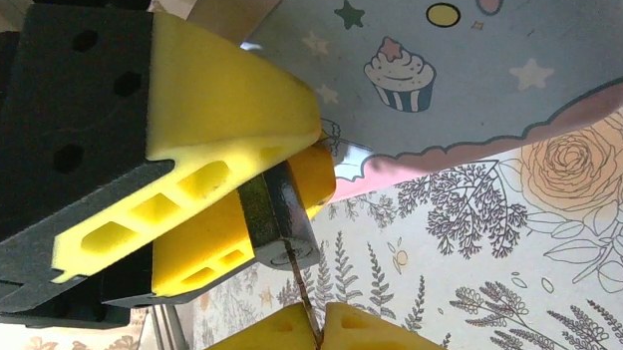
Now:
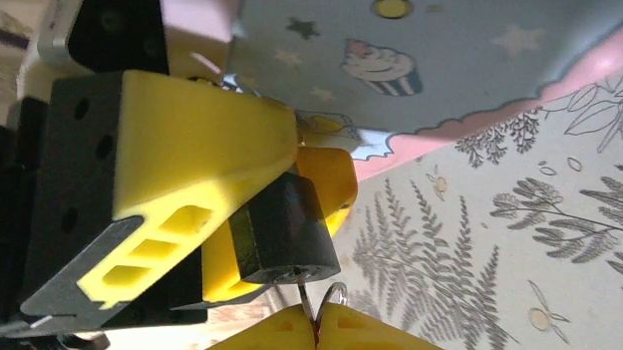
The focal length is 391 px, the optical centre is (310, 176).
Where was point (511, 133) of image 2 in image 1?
[490, 235]
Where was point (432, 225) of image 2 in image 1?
[381, 293]
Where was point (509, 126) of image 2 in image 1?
[489, 229]
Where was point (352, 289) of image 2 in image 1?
hidden
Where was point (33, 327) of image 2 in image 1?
out of view
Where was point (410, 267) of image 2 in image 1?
hidden
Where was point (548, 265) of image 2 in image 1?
out of view
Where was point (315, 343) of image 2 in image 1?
on the gripper
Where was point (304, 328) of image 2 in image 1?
on the gripper
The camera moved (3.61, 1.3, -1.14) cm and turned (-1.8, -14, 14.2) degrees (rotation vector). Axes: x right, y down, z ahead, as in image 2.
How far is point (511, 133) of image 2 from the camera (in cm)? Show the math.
Same point in image 1: (490, 235)
Lens distortion: small
Without the rotation = (490, 235) rotated by (1.8, 14, -14.2) degrees = (631, 165)
Parallax in x = 631 - 511 = 120 px
Pixels from centre = 631 - 310 = 321 px
Depth = (focal length * move right - pixels from centre * move ahead) / parallax = (391 * 3.61 - 321 * (-1.14)) / 120 = (1411.51 - (-365.94)) / 120 = 1777.45 / 120 = 14.8 cm
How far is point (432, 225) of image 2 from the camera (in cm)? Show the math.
Same point in image 1: (381, 293)
Lens distortion: small
Without the rotation = (381, 293) rotated by (1.8, 14, -14.2) degrees = (513, 254)
Parallax in x = 513 - 432 = 81 px
Pixels from centre = 513 - 310 = 203 px
Depth = (focal length * move right - pixels from centre * move ahead) / parallax = (391 * 3.61 - 203 * (-1.14)) / 81 = (1411.51 - (-231.42)) / 81 = 1642.93 / 81 = 20.3 cm
